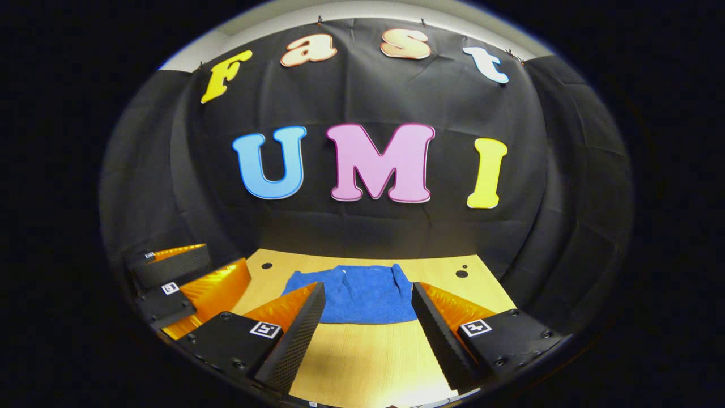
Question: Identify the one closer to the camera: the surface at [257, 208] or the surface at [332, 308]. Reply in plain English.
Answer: In the comparison between the surface at [257, 208] and the surface at [332, 308], the closer to the camera is the surface at [332, 308].

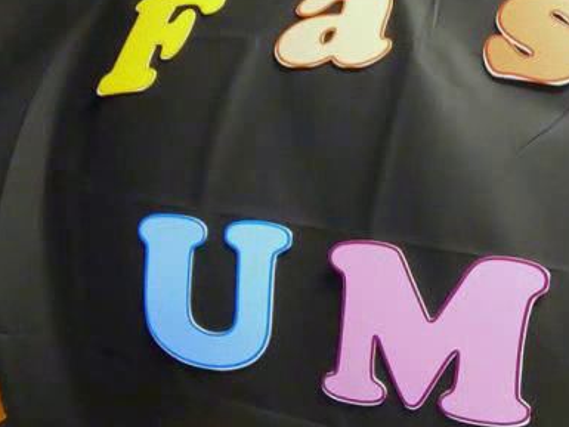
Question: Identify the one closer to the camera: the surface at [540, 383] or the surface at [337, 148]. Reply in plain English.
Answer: In the comparison between the surface at [540, 383] and the surface at [337, 148], the closer to the camera is the surface at [540, 383].

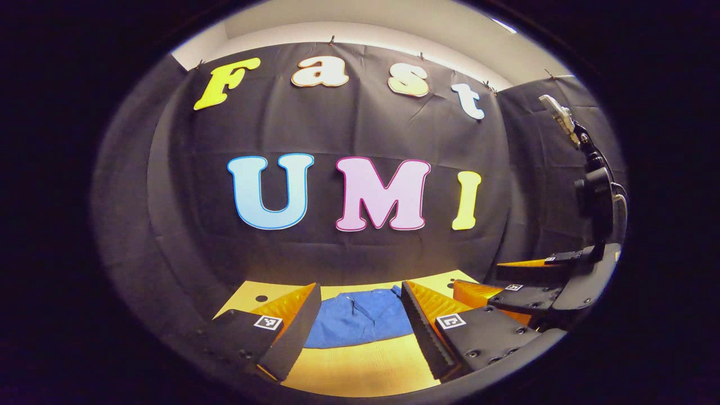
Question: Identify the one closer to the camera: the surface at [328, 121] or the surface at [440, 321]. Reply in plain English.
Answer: In the comparison between the surface at [328, 121] and the surface at [440, 321], the closer to the camera is the surface at [440, 321].

